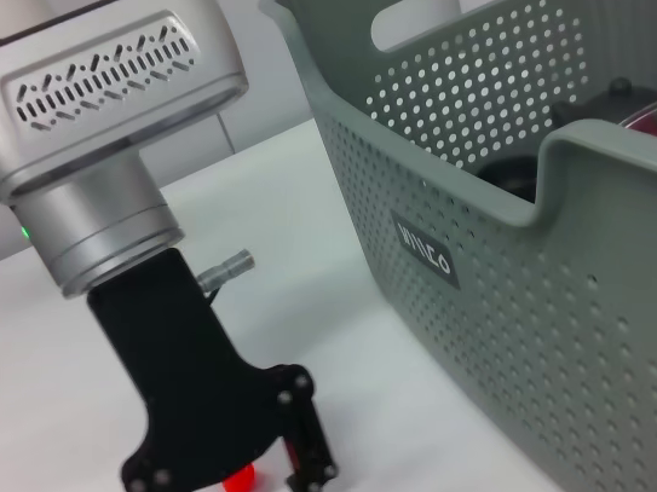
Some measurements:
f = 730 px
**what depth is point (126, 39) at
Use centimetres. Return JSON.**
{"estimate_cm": 23.7}

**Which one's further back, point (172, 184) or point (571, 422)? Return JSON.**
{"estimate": "point (172, 184)"}

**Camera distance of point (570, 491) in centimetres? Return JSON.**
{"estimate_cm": 30.4}

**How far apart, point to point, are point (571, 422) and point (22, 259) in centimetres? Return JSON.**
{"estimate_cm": 57.2}

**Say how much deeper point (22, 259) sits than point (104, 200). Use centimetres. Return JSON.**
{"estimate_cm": 43.0}

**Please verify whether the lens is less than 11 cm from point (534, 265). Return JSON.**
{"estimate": false}

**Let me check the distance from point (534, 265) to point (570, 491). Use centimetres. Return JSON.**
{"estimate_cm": 12.3}

